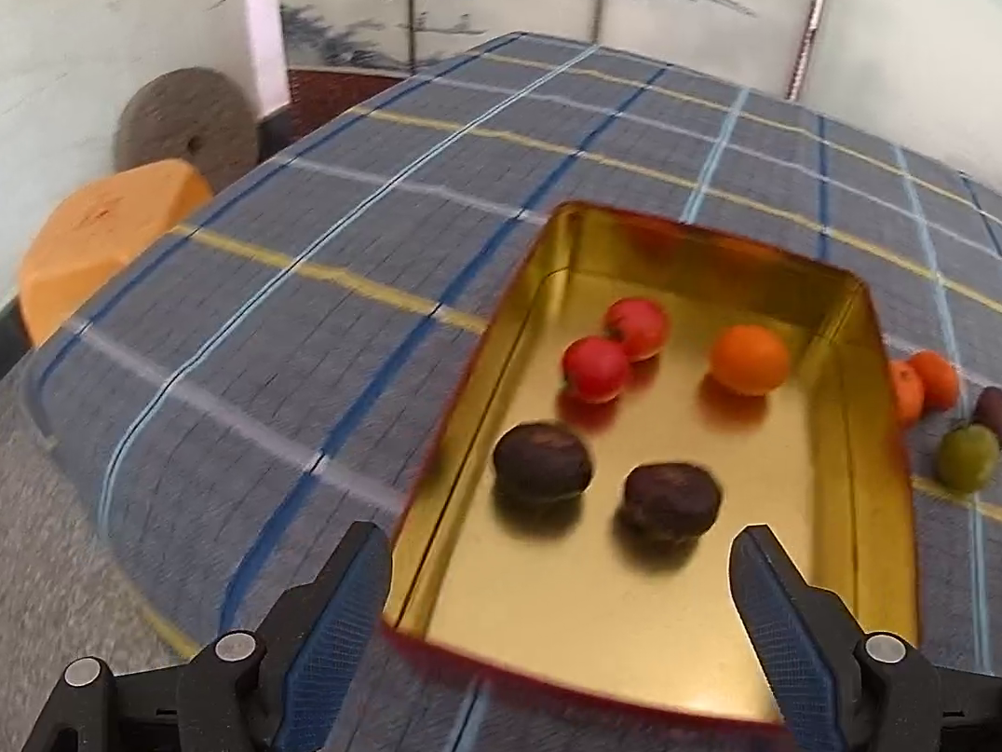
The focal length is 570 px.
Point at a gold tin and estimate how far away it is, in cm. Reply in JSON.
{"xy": [873, 493], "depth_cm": 21.7}
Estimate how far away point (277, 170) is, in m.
0.399
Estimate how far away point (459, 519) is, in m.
0.221
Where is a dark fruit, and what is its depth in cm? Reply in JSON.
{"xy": [995, 415], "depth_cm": 25.8}
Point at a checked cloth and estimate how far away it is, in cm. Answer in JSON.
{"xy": [275, 306], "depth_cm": 29.6}
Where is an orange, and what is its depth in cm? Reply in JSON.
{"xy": [749, 359], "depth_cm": 26.1}
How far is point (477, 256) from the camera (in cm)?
33.7
